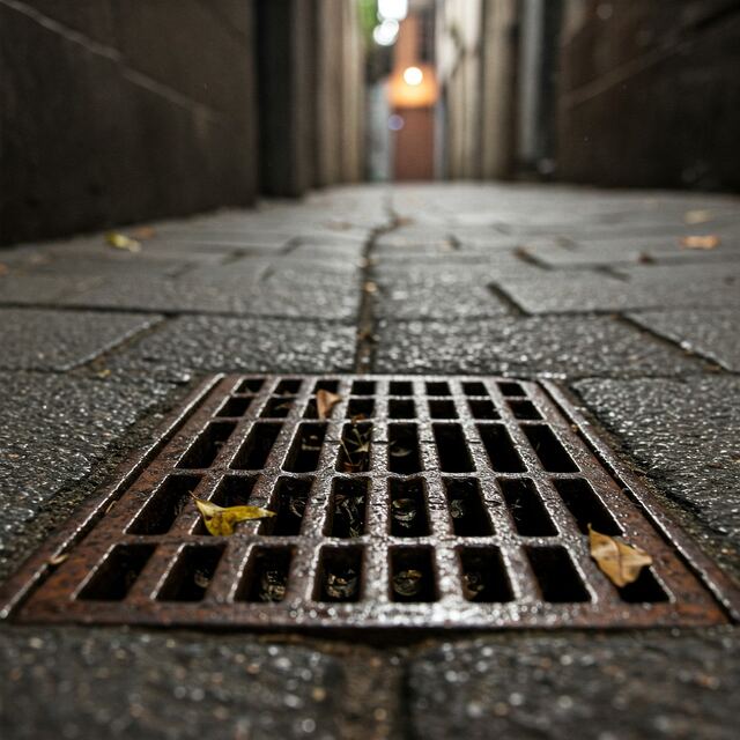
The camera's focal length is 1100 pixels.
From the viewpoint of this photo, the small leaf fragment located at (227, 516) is 662 mm away.
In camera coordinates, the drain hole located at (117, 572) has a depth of 618 mm.
